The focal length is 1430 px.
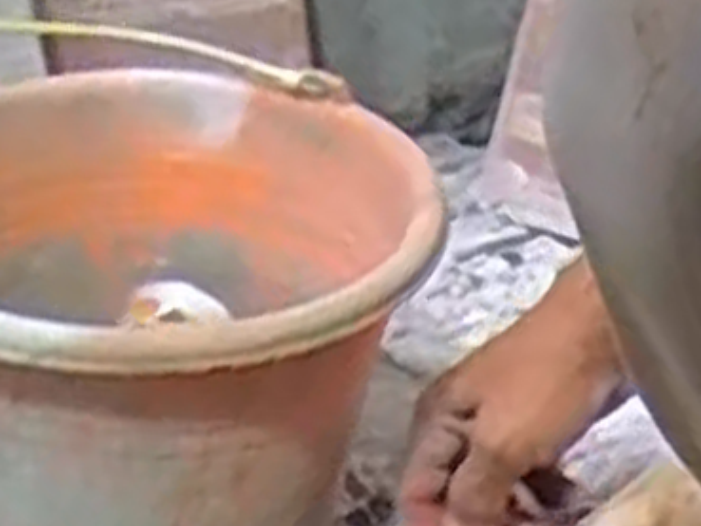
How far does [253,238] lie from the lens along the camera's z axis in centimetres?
80.3

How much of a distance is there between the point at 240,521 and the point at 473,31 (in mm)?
842

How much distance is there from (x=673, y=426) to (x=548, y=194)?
0.790m

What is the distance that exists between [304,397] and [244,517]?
2.59 inches

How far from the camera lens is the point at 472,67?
140.3cm

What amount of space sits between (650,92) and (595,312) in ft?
1.208

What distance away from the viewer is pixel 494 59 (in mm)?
1407

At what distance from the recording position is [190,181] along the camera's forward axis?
2.708ft

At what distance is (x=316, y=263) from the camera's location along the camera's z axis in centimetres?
77.4

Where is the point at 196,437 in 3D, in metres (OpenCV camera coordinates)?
(-0.063, 0.072, 0.584)

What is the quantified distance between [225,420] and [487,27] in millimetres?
879

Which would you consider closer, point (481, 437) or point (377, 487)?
point (481, 437)

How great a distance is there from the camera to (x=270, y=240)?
0.798 m

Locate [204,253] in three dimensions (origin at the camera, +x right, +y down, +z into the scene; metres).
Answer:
(-0.082, -0.005, 0.801)

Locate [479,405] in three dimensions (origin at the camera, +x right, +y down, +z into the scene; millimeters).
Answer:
(54, 60, 608)

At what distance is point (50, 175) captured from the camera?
77.8cm

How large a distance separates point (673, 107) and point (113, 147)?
0.603 metres

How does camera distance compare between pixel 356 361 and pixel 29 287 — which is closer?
pixel 356 361

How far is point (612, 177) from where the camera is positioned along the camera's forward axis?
24.8 centimetres

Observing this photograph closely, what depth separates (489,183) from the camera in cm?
110.5
